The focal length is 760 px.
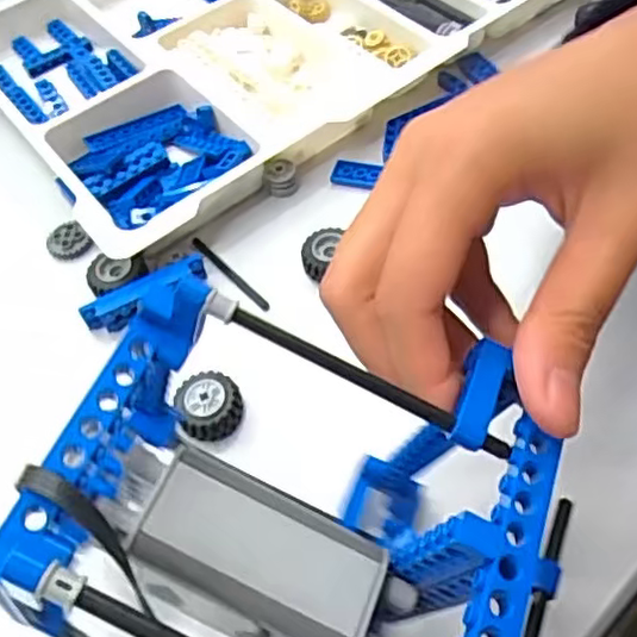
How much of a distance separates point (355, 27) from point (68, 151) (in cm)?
19.4

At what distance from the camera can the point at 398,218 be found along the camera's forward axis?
199mm

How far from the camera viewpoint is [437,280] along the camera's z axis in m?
0.191

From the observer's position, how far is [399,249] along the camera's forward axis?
196mm

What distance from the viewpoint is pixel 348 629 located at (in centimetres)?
20.0

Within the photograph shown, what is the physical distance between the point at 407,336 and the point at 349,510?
0.128 meters

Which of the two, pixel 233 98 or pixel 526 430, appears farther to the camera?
pixel 233 98

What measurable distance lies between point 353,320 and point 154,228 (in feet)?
0.631

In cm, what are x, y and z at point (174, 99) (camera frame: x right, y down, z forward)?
(-8.7, -13.2, 44.9)

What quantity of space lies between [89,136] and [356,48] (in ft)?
0.550

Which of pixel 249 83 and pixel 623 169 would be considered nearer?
pixel 623 169

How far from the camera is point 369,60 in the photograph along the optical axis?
43.9 cm

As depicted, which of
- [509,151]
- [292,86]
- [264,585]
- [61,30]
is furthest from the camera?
[61,30]

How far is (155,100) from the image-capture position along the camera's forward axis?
44.6 cm

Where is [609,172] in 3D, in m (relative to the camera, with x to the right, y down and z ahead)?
(0.074, -0.037, 0.189)

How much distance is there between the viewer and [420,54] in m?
0.435

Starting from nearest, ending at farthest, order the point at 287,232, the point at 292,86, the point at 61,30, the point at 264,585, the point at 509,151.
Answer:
the point at 509,151
the point at 264,585
the point at 287,232
the point at 292,86
the point at 61,30

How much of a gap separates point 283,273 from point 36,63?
245 mm

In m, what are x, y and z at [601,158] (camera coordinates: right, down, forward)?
(0.072, -0.041, 0.188)

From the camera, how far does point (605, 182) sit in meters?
0.189

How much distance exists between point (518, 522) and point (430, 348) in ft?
0.152

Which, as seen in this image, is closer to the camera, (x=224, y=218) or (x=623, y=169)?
(x=623, y=169)

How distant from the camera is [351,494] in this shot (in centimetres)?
30.5
